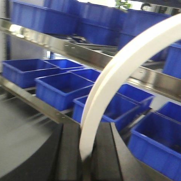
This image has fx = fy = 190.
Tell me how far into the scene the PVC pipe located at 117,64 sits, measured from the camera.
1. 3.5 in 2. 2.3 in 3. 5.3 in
1.
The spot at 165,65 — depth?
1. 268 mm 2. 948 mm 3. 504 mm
2.
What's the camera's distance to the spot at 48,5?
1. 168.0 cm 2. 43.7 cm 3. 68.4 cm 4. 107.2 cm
1.
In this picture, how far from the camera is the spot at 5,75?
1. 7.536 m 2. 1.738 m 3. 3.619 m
2.
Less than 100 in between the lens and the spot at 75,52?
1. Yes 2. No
1.
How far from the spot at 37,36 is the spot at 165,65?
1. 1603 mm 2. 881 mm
2.
